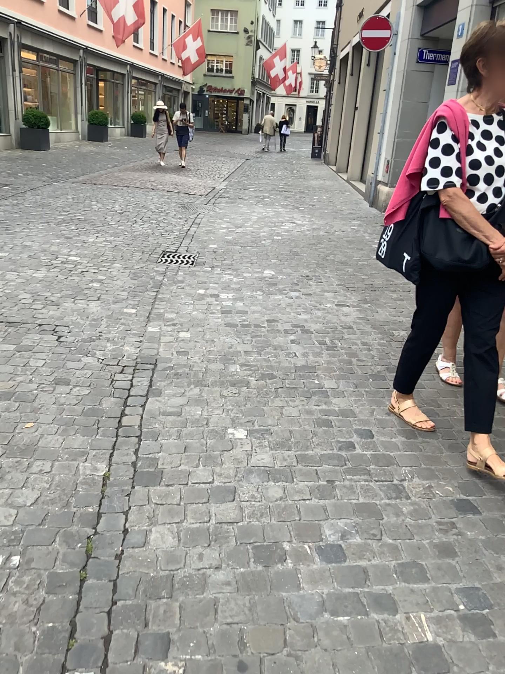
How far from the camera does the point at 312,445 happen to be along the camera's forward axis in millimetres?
2471

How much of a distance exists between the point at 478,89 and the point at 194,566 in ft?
6.54

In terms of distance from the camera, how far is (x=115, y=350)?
3377mm

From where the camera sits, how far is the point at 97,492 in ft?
6.79

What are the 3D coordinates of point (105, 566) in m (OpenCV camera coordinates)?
(-0.45, 0.73, 1.73)

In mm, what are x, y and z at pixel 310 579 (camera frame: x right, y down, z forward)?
(182, 771, 1729)

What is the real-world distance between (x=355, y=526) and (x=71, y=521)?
0.98m

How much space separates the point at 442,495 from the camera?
7.07ft

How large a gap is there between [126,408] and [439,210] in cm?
166

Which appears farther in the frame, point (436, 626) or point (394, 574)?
point (394, 574)

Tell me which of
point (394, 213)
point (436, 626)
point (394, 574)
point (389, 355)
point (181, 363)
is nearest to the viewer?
point (436, 626)

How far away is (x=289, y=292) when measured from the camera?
4.65 meters

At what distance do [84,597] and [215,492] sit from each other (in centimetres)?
63

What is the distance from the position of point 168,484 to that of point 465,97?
1.90 meters

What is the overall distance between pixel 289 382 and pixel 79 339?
136cm

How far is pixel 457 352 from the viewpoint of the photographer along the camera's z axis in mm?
2898

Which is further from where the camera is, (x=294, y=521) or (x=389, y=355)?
(x=389, y=355)

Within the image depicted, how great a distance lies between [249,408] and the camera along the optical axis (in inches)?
109

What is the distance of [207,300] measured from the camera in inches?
173

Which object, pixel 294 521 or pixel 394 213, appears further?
pixel 394 213

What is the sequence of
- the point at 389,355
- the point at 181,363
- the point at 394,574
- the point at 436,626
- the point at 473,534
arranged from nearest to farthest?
the point at 436,626 → the point at 394,574 → the point at 473,534 → the point at 181,363 → the point at 389,355

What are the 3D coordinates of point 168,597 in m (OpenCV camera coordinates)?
(-0.24, 0.78, 1.63)

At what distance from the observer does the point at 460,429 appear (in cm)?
261
